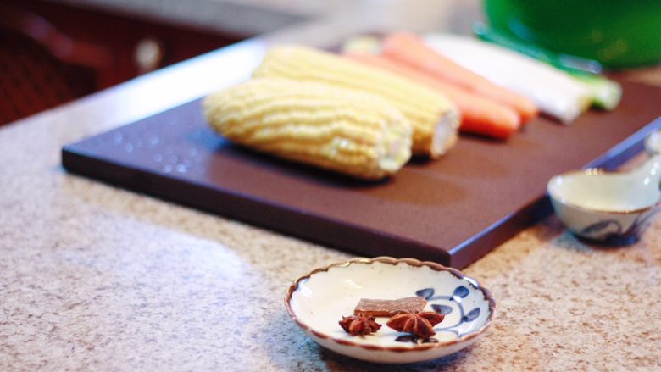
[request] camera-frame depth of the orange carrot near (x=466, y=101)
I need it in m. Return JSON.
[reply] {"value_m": 0.974}
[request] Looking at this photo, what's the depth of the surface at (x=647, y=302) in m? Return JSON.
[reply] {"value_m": 0.762}
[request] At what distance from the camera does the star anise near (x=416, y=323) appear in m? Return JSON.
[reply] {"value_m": 0.682}
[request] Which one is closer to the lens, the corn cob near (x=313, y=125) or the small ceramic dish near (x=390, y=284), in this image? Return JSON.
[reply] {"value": "small ceramic dish"}
